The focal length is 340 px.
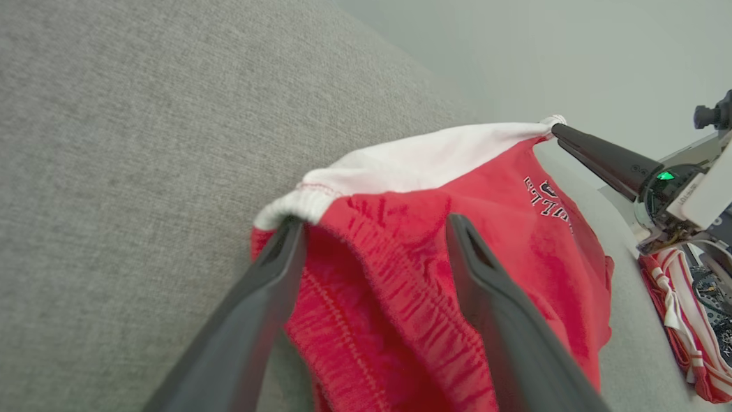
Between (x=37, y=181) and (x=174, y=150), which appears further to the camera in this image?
(x=174, y=150)

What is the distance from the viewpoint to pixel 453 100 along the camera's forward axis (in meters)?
0.297

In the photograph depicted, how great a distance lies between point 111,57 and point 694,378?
1.855ft

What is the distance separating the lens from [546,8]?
1.815 ft

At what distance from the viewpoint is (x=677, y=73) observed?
665 millimetres

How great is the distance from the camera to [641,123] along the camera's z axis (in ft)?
2.583

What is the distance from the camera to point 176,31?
0.462 feet

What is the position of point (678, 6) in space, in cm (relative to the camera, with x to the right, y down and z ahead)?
(53.7, -34.3, 54.9)

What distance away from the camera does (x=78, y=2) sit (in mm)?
120

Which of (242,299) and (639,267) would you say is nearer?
(242,299)

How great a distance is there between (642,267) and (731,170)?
297mm

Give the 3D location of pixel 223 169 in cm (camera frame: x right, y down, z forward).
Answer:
(-5.2, -1.4, 12.5)

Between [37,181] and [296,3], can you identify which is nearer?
[37,181]

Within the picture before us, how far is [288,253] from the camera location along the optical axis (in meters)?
0.086

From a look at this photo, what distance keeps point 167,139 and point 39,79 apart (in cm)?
4.0

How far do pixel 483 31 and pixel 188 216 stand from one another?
628 mm

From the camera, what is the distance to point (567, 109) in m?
0.739

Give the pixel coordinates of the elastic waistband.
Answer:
(395, 271)
